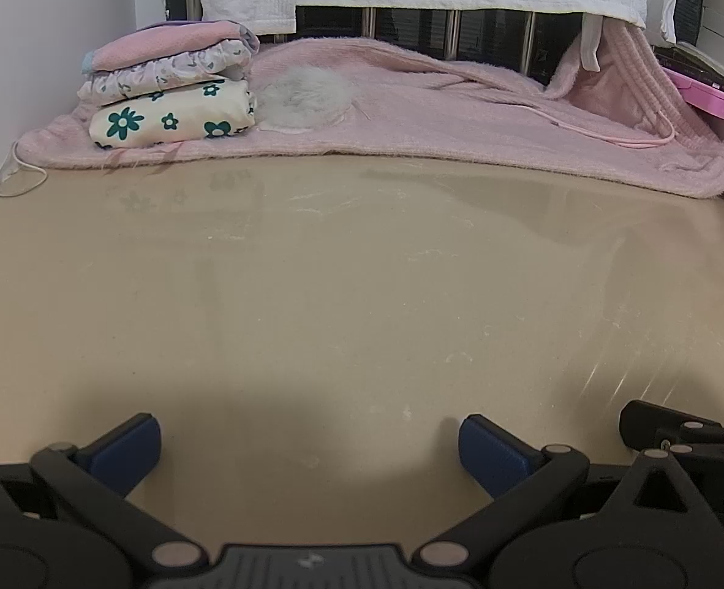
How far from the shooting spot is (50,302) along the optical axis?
20.2 cm

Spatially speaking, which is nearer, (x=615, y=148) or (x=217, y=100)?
(x=217, y=100)

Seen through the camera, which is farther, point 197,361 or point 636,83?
point 636,83

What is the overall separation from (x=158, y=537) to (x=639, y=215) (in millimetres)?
434

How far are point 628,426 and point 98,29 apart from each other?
0.759 m

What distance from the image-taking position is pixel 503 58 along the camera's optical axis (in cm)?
66.7

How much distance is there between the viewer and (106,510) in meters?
0.063

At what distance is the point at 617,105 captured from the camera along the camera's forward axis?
1.938 ft

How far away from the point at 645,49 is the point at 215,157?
630 mm

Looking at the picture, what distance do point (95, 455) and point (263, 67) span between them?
0.555 metres

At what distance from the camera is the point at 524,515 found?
6.9 centimetres

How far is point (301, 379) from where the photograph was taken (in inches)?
7.05

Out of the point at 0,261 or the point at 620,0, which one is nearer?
the point at 0,261

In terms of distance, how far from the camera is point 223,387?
172 mm

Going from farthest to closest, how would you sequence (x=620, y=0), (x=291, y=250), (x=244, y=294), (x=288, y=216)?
1. (x=620, y=0)
2. (x=288, y=216)
3. (x=291, y=250)
4. (x=244, y=294)

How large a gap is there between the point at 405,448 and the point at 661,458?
0.311 ft

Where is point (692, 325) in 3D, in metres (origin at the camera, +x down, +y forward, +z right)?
(0.017, 0.234, 0.214)

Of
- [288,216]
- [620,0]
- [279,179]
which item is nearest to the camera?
[288,216]

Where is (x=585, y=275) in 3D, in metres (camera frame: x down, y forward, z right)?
(-0.013, 0.263, 0.142)

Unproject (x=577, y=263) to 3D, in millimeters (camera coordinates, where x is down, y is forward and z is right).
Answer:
(-21, 276, 143)

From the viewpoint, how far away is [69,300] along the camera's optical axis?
20.5 centimetres

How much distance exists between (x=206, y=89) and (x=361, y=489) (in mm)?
348

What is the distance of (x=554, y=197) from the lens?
35.8 cm
